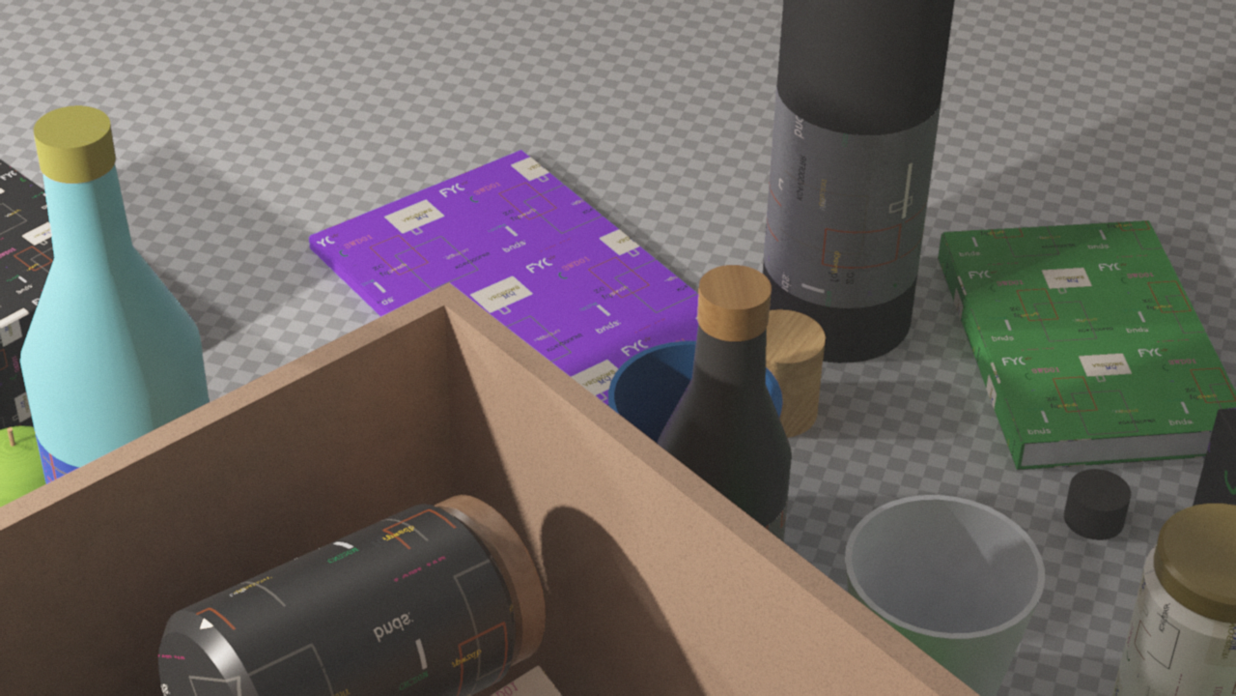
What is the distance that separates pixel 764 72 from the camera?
4.722 feet

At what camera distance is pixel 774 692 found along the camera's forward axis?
2.692 ft

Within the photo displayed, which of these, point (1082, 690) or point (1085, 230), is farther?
point (1085, 230)

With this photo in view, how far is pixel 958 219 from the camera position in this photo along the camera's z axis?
4.318 ft

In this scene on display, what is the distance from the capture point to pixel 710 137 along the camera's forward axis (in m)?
1.380

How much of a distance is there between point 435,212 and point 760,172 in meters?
0.209

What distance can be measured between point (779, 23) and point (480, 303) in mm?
377

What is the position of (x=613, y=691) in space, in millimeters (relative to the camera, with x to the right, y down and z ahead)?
(-2, 148, 925)

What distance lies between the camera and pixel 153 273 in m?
0.905

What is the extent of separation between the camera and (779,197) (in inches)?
45.94

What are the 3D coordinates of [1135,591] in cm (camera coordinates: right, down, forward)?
(26.0, 12.2, 107.9)

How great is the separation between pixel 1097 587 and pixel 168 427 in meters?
0.492

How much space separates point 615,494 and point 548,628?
0.397ft

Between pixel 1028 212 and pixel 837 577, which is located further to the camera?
pixel 1028 212

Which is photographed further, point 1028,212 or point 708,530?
point 1028,212

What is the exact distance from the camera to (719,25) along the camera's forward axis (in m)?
1.485

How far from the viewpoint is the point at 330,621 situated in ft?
2.586

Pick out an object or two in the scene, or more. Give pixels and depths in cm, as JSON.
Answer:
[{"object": "jar", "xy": [370, 614], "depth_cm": 79.6}]
